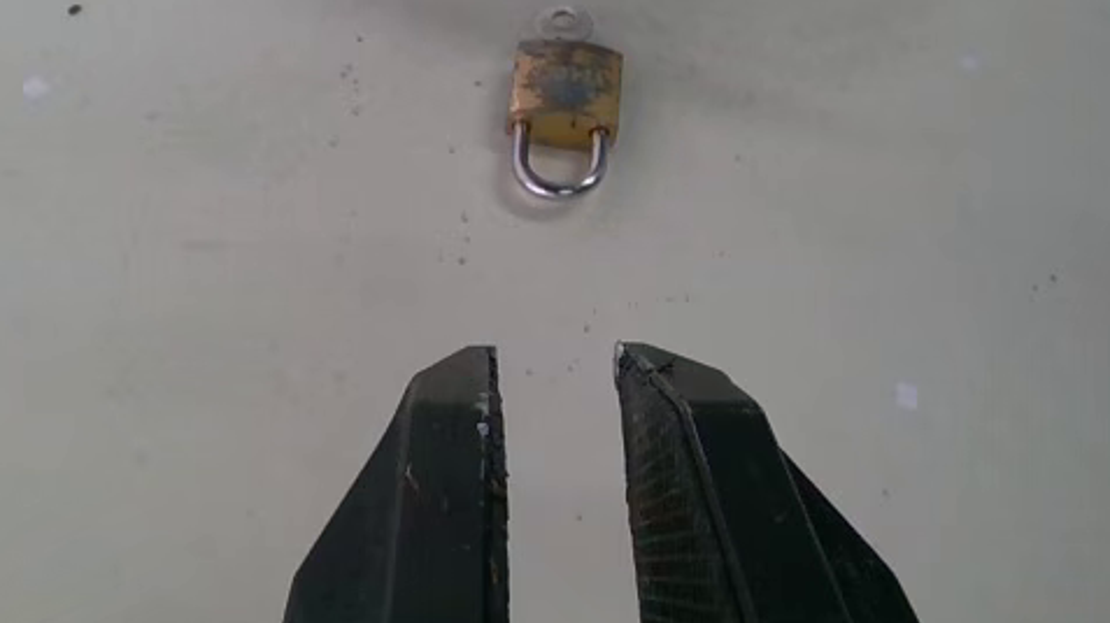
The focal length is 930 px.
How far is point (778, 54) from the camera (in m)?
0.210
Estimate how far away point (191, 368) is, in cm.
16.3
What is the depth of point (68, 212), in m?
0.180
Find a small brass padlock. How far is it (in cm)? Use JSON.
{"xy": [566, 80], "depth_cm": 19.0}
